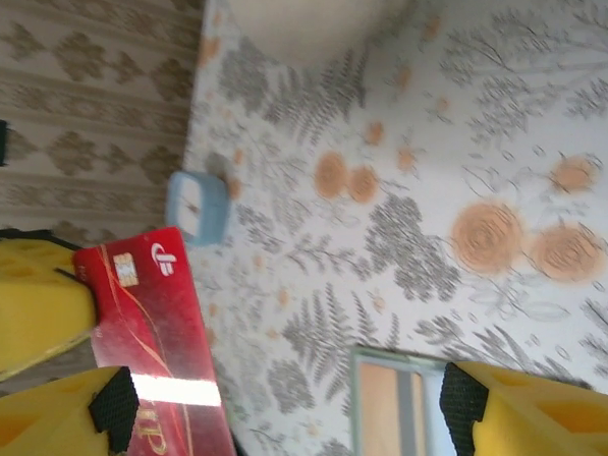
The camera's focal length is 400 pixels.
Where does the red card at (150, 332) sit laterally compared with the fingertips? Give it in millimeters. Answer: Left by 46 millimeters.
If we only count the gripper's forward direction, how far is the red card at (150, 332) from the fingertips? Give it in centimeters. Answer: 3.6 centimeters.
